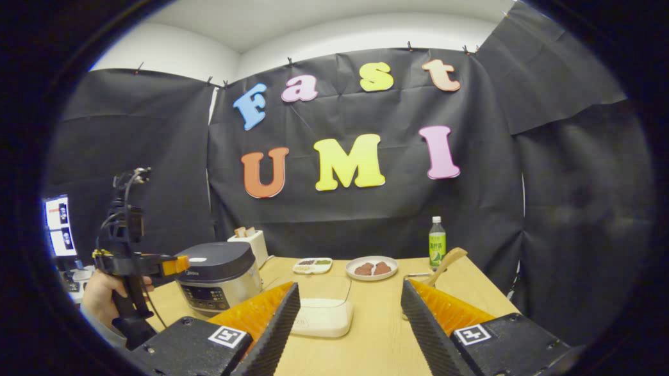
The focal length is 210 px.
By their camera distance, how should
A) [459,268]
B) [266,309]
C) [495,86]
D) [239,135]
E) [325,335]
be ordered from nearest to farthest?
[266,309] < [325,335] < [459,268] < [495,86] < [239,135]

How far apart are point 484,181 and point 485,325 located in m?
1.02

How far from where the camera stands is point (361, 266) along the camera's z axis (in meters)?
0.74

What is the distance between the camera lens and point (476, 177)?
0.83m

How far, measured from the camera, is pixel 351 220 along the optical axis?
98.4 centimetres

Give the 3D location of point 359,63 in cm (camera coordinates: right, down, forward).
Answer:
(13.4, -86.6, 102.9)

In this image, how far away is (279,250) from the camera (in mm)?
1058

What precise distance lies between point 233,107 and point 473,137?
1.46 meters

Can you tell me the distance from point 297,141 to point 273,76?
1.971ft

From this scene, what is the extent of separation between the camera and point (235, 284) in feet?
1.26

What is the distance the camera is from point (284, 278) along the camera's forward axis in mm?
689

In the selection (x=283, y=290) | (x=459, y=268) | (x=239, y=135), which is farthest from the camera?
(x=239, y=135)

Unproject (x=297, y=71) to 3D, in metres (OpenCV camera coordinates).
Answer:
(-0.250, -0.858, 1.116)

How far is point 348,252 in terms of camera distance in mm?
977

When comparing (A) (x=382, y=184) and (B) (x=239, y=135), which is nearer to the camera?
(A) (x=382, y=184)

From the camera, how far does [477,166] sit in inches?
32.79

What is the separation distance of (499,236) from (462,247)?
0.721ft

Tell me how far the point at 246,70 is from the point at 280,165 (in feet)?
3.66

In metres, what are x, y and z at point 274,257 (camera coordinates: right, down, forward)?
(-0.318, 0.404, 0.991)

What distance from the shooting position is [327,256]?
39.28 inches

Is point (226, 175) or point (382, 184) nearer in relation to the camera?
point (382, 184)

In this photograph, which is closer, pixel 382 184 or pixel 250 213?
pixel 382 184

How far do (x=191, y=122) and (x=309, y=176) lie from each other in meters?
0.92
